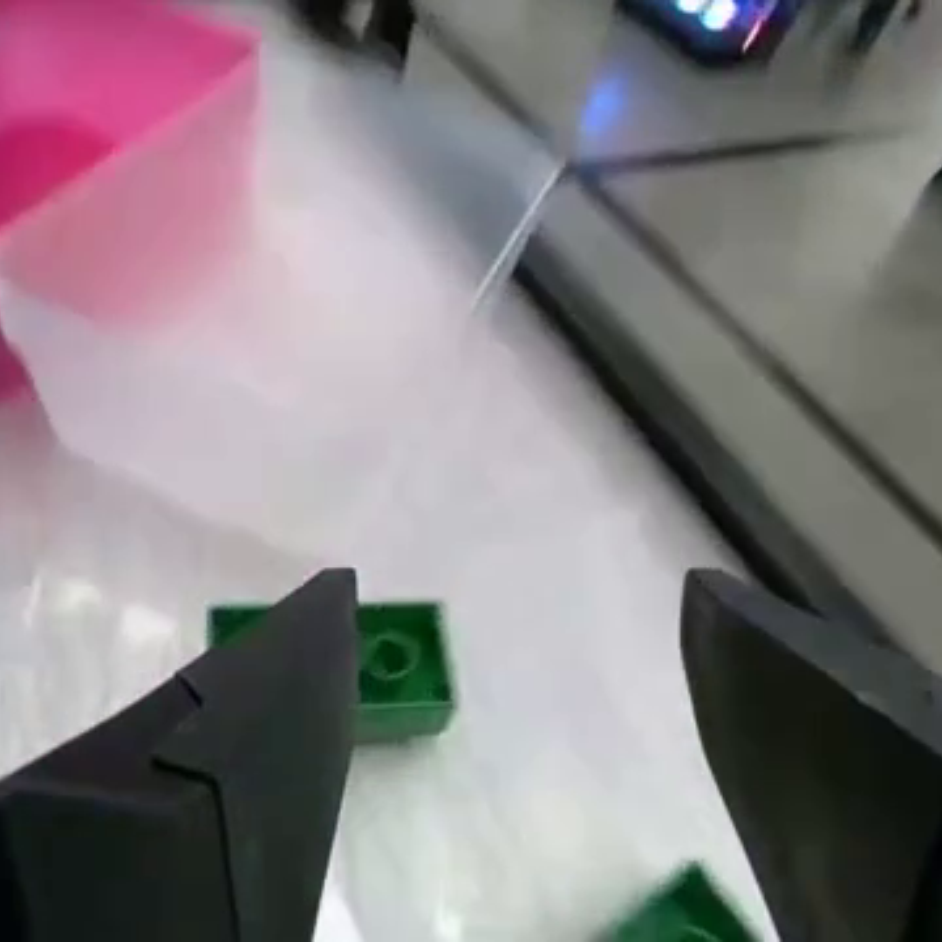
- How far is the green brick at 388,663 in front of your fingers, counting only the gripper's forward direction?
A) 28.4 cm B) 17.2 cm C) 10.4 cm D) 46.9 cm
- C
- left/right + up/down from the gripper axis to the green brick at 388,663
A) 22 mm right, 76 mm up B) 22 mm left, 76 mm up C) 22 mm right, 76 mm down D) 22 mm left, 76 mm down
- D
